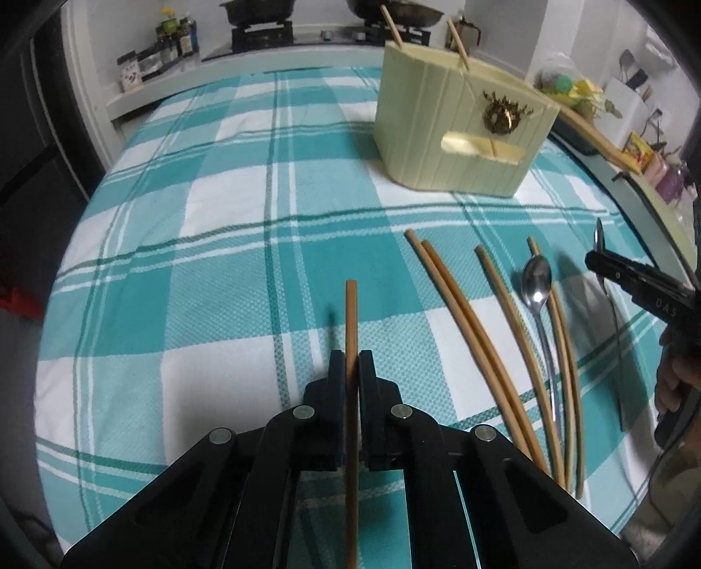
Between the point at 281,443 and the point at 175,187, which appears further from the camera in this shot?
the point at 175,187

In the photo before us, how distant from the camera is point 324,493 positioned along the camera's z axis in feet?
0.37

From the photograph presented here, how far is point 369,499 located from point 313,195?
22.5 cm

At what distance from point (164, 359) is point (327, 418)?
12.9cm

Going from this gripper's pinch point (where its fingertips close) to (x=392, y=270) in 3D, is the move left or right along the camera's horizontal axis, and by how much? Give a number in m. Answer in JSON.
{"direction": "right", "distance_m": 0.031}

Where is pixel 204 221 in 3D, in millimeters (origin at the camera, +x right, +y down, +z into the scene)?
(-121, -58, 200)

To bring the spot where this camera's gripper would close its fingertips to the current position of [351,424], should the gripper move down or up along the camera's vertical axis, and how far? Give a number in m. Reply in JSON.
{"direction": "down", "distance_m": 0.023}

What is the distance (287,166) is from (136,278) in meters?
0.17

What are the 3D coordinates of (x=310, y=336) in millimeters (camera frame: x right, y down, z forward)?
(-22, 28, 158)

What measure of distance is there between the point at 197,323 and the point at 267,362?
2.17 inches

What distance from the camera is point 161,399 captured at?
12.7cm

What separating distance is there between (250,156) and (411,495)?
0.992ft

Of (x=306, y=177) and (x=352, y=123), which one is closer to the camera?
(x=306, y=177)

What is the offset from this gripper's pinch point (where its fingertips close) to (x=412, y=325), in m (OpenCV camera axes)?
(0.041, -0.012, 0.036)

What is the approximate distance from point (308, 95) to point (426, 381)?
1.438 ft

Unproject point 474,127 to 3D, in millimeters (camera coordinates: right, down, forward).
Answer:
(104, -134, 176)

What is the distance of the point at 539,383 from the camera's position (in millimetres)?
141

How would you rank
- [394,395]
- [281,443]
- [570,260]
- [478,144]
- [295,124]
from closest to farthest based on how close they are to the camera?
[281,443]
[394,395]
[478,144]
[570,260]
[295,124]

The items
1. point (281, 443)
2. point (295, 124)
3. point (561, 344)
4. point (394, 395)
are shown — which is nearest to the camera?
point (281, 443)

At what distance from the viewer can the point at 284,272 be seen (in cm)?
17.9

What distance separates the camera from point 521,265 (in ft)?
0.66

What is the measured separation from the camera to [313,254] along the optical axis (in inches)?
7.44

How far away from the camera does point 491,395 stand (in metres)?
0.14

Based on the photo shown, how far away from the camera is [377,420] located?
7.3 cm

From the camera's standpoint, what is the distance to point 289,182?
0.752ft

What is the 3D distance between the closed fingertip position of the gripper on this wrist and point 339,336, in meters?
0.03

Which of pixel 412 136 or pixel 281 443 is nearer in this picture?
pixel 281 443
